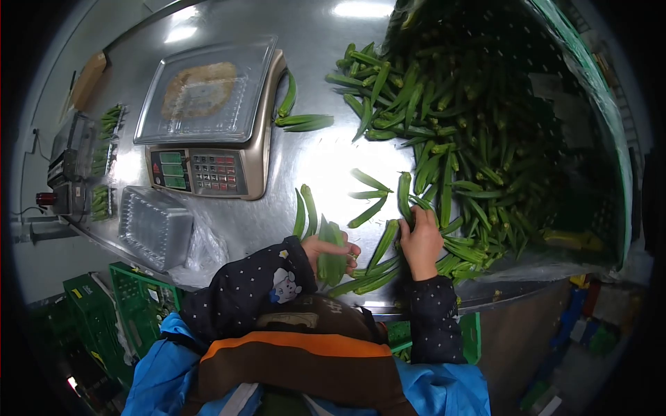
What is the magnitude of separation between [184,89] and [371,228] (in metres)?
0.514

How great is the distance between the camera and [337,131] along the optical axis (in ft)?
1.462

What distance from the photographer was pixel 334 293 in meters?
0.418

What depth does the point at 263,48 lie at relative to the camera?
0.333 m

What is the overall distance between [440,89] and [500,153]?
0.183 meters

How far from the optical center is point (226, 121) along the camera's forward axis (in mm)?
328

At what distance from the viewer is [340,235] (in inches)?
14.20

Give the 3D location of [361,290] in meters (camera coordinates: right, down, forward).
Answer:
(0.054, 0.182, 0.418)

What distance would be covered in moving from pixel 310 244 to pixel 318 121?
0.268 meters

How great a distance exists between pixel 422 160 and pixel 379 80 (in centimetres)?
19.3

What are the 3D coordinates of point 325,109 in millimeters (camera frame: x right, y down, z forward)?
(-22, -214, 451)

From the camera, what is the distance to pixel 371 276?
1.384ft

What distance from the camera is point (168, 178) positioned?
0.392 metres

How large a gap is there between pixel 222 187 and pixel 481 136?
54.1 cm

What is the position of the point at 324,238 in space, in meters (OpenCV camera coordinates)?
(-0.018, 0.058, 0.351)

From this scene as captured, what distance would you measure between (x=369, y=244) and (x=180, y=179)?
0.458m

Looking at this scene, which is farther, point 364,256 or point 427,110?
point 364,256

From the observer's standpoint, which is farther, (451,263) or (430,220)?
(451,263)

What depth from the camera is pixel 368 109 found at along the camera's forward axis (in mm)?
417

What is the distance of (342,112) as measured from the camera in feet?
1.472
